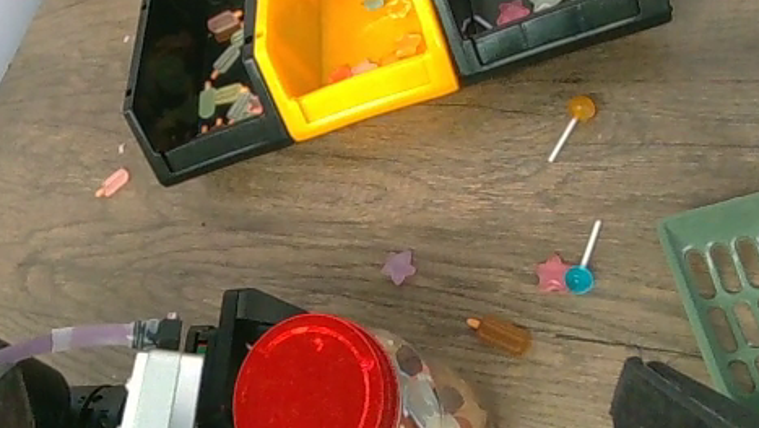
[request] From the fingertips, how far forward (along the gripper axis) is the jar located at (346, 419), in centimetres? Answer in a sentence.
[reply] Depth-wise, along the approach, the jar located at (346, 419) lies in front of the fingers by 9.6 cm.
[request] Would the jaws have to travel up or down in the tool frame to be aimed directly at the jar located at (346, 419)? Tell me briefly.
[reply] Move the gripper down.
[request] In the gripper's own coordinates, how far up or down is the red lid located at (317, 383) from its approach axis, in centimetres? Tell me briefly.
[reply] The gripper should go 10.1 cm down.
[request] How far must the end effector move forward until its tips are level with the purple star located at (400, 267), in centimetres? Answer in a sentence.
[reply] Projected onto the approach axis, the distance from the fingertips to the purple star located at (400, 267) comes to 25.7 cm.
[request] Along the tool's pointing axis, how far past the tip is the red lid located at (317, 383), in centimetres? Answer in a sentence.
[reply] Depth-wise, along the approach, the red lid located at (317, 383) lies in front of the fingers by 10.9 cm.
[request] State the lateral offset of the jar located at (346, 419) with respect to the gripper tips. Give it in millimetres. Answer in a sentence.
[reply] Measured left/right from the fingertips, the jar located at (346, 419) sits 11 mm right.
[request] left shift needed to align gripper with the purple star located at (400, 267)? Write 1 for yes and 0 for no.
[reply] 0
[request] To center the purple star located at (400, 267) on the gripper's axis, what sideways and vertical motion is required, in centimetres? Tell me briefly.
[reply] You'd move 5.1 cm right and 14.7 cm down.
